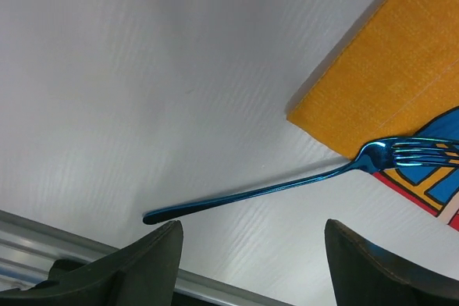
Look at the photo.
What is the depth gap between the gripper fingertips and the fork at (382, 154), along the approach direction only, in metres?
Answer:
0.052 metres.
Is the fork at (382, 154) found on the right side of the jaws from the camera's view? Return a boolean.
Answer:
True
